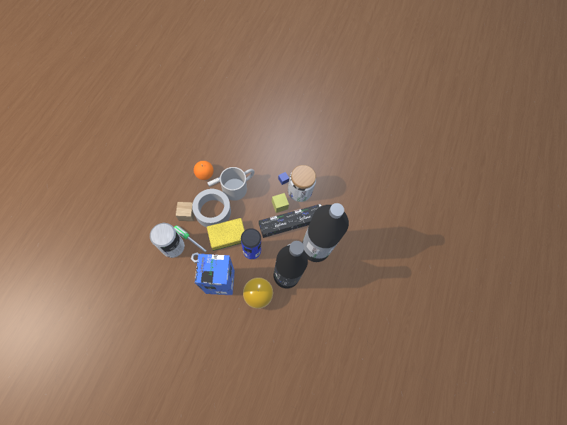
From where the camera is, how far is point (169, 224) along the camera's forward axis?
91.4 cm

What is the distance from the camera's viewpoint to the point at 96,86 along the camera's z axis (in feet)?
3.95

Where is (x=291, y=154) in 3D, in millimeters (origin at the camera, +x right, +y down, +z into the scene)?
(27, -193, 1154)

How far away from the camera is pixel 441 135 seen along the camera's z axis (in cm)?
121.8

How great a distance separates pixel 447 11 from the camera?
144.4cm

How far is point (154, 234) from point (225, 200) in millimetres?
228

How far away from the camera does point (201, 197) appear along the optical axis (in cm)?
102.6

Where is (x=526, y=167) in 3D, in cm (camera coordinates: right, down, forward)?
(83.2, -15.4, 119.2)

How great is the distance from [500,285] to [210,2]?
1444mm

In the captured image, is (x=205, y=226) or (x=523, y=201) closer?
(x=205, y=226)

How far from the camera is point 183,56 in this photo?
127.4 centimetres

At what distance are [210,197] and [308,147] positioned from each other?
14.42 inches

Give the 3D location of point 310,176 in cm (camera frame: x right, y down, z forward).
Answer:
(7.9, -10.5, 100.7)

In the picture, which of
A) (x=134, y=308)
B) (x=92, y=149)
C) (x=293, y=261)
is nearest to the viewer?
(x=293, y=261)

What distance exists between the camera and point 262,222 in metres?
1.02

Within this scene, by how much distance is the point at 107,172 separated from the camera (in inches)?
42.86

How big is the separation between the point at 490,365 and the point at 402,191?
0.55 m

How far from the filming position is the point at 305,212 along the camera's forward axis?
1.04m

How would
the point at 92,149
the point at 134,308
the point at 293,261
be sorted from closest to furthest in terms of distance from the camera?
1. the point at 293,261
2. the point at 134,308
3. the point at 92,149

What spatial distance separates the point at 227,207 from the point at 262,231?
0.406ft

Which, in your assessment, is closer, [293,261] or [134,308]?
[293,261]

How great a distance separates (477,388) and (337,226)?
60.9 centimetres

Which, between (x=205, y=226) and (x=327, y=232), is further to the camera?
(x=205, y=226)
